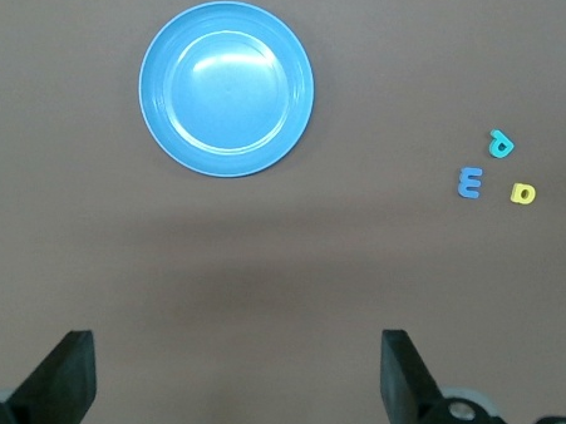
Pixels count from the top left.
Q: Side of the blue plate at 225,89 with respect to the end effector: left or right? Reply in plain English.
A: Left, no doubt.
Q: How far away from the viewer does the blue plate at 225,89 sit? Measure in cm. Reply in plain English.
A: It's 56.6 cm away.
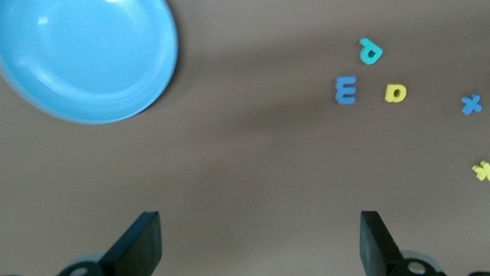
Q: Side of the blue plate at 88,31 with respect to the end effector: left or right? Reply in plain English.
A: Left, no doubt.
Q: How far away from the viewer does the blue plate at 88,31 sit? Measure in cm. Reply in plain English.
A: It's 38.8 cm away.
